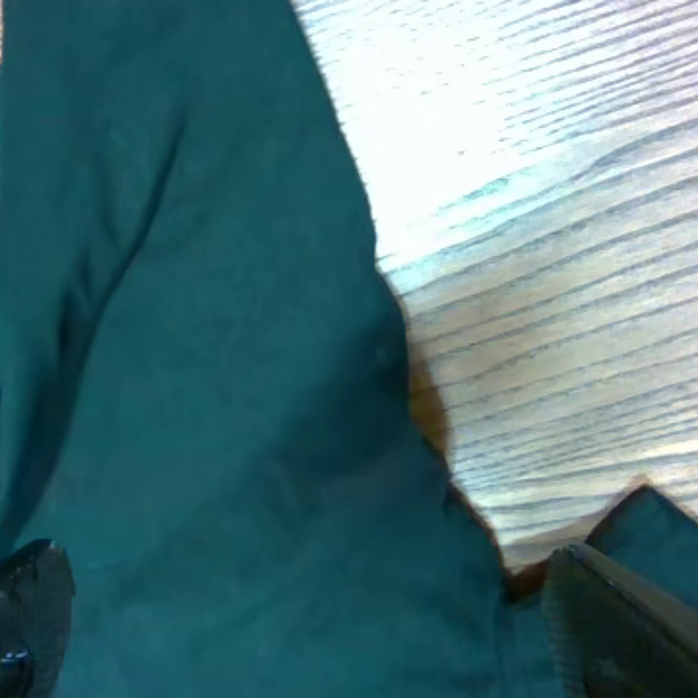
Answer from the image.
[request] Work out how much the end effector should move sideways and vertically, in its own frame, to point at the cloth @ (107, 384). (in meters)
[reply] The in-plane displacement from the gripper axis to the cloth @ (107, 384) amounts to 0.092 m to the left and 0.065 m down.
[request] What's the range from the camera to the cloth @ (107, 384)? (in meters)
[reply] 0.288 m.
